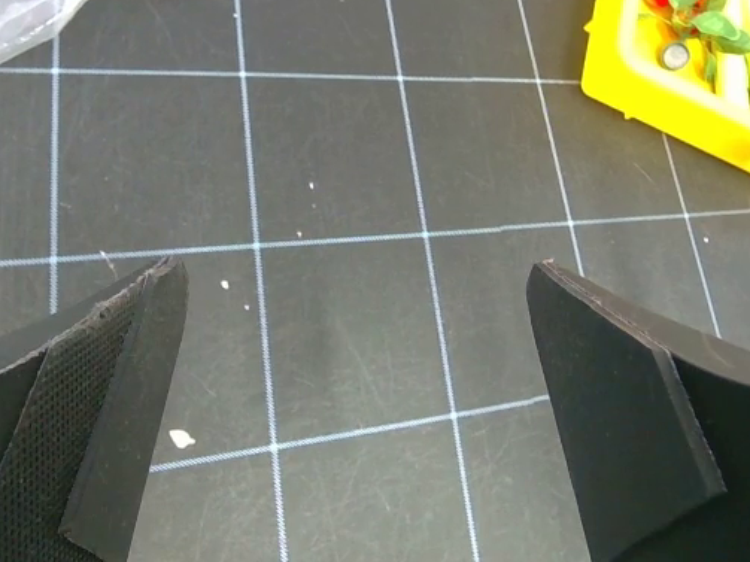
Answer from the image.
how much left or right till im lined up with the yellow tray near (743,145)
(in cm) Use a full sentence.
Taken left-right from the claw, the yellow tray is located 27.8 cm to the right.
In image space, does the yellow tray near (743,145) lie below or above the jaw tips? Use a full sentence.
The yellow tray near (743,145) appears above the jaw tips in the picture.
